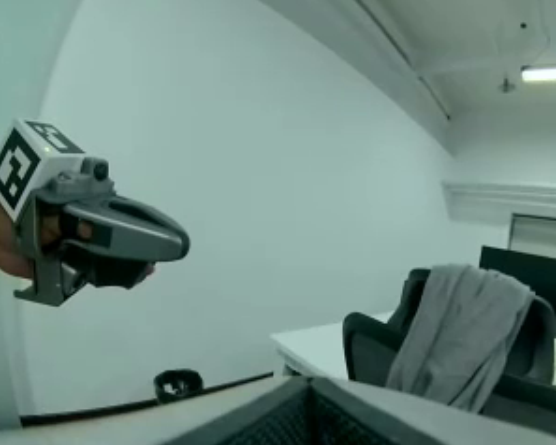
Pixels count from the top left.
Guess how far the surface at 478,369 is from the lens. -> 0.33m
Measured from the camera, is the surface at 255,303 farther than the surface at 450,23? -> no
Of the surface at 448,8 and the surface at 231,180, which one is farther from the camera? -> the surface at 448,8
Does the camera see the surface at 420,350 at a greater distance than the surface at 375,47? -> no
How far is the surface at 420,350 away from the surface at 478,369? -> 0.10m
